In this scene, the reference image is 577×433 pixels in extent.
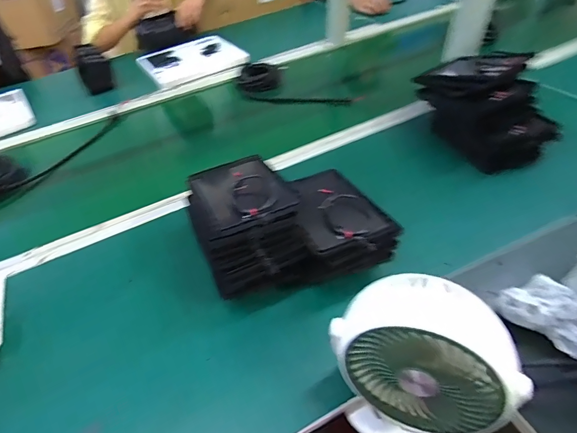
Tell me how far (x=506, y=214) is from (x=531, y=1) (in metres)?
1.369

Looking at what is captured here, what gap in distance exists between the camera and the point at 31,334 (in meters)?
0.477

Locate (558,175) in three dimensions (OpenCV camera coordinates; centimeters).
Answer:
(46.1, -7.5, 70.4)

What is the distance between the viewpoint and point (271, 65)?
1049 millimetres

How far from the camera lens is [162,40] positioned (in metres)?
1.307

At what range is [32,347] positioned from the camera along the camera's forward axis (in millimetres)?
468

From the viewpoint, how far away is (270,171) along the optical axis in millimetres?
521

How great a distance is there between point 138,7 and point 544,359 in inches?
57.08

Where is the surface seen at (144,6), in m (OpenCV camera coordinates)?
(-0.523, -0.759, 1.219)

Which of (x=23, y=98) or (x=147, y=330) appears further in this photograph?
(x=23, y=98)

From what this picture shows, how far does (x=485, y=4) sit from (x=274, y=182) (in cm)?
61.5

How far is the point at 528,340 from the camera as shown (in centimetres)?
46.6

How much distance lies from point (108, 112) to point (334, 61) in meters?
1.556

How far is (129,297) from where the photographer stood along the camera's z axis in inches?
20.97

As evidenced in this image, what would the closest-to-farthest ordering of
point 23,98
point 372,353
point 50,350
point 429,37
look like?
1. point 372,353
2. point 50,350
3. point 23,98
4. point 429,37

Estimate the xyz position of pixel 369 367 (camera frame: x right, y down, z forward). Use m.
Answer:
(0.073, 0.141, 0.368)

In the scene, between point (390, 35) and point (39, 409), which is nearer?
point (39, 409)

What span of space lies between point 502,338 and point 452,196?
1.307 feet

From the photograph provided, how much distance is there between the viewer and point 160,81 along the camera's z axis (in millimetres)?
1050

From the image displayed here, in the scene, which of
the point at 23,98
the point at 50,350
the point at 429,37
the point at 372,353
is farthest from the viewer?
the point at 429,37

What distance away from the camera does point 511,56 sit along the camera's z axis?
714 mm

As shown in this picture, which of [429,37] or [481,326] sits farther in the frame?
[429,37]

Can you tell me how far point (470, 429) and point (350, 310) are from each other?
13.6 cm
